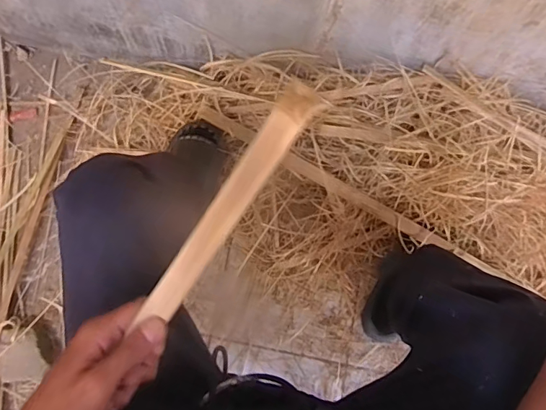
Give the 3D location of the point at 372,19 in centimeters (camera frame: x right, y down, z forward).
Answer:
(17.1, -32.1, 78.0)

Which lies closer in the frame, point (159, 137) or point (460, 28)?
point (460, 28)

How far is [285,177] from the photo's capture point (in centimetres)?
97.0

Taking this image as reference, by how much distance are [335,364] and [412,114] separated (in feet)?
1.744

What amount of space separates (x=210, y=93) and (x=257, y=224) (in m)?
0.295

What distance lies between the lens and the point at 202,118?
3.190 feet

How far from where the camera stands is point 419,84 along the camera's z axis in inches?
34.49

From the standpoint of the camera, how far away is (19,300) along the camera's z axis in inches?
36.70

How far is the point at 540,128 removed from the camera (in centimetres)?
89.6

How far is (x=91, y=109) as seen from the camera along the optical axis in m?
0.967

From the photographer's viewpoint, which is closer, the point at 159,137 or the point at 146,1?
the point at 146,1

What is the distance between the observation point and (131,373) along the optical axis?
0.377 m

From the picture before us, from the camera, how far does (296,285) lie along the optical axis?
962 millimetres

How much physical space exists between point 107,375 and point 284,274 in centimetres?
64.3

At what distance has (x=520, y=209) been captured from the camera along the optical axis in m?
0.876

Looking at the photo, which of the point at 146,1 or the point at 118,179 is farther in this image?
the point at 146,1

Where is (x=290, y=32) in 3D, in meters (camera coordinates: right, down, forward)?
(0.032, -0.325, 0.847)

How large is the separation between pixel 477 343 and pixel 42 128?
3.227ft

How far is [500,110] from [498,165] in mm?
109

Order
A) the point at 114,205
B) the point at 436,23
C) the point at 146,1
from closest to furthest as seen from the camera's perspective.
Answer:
1. the point at 114,205
2. the point at 436,23
3. the point at 146,1

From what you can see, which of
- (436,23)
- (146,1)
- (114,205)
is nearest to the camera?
(114,205)

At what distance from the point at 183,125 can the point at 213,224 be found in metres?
0.710

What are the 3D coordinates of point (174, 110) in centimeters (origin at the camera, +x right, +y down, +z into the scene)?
(-21.9, -21.1, 99.6)
